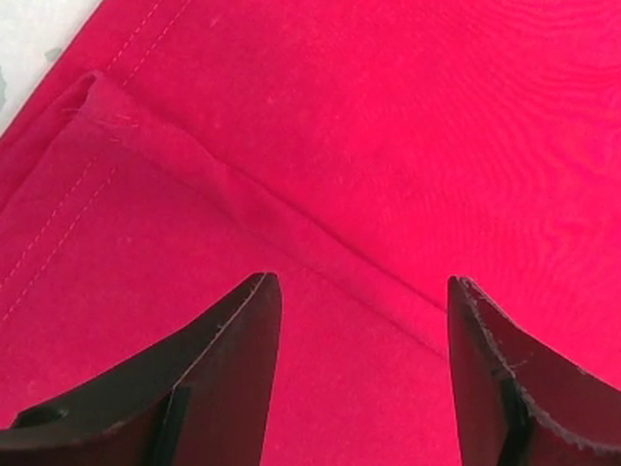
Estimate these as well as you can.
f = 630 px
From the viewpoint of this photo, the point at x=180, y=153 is 21.0 centimetres away.
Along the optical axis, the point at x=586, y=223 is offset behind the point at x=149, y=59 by 6.8 centimetres.
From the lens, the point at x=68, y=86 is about 20.2 centimetres away.
